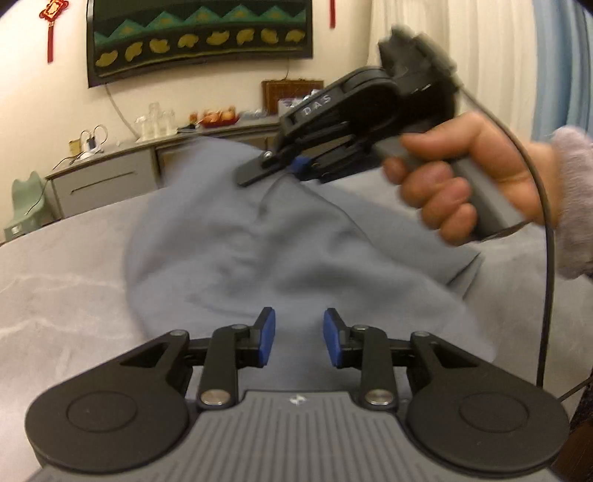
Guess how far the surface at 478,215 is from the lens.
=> ~6 in
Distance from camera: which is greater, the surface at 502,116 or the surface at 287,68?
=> the surface at 287,68
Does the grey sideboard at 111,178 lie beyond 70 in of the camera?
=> no
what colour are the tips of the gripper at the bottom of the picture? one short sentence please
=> the gripper tips are blue.
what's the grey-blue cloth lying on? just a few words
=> a pale grey tabletop
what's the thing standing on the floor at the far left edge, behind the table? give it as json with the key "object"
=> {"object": "chair"}
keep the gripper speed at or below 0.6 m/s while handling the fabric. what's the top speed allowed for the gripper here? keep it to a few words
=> 0.6 m/s
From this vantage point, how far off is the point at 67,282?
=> ~11 in
